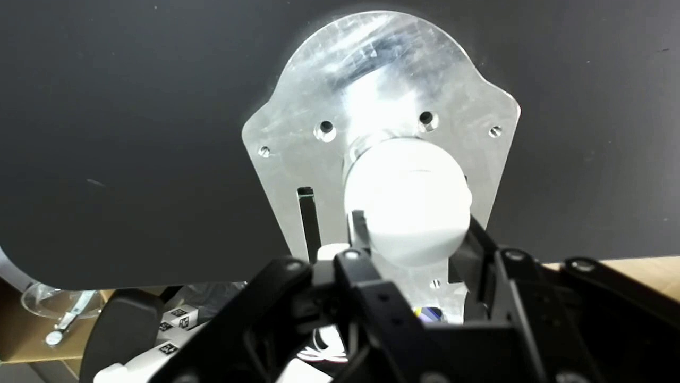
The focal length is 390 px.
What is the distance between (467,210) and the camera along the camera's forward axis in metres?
0.16

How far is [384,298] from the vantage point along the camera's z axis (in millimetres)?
97

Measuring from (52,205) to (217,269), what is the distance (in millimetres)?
145

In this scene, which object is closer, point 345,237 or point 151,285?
point 345,237

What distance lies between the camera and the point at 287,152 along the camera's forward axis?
276 millimetres

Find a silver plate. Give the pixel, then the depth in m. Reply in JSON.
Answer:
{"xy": [380, 84], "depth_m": 0.252}

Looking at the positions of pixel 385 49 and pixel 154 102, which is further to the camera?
pixel 154 102

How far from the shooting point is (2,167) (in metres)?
0.31

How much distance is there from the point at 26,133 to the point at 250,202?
17.5 centimetres

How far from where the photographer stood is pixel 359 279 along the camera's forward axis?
4.38 inches

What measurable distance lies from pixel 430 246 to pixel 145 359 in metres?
0.50

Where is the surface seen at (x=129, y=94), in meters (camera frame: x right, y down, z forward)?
(-0.152, -0.070, 0.279)

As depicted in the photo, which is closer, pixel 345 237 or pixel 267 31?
pixel 267 31

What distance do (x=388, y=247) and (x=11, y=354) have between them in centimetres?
100.2

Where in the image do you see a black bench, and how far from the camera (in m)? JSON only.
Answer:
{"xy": [143, 132], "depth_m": 0.292}

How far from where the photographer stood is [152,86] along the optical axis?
0.905 ft

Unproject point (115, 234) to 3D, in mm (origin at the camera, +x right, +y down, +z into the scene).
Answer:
(-195, 36, 336)

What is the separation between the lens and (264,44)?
26.0 centimetres

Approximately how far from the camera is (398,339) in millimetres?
82
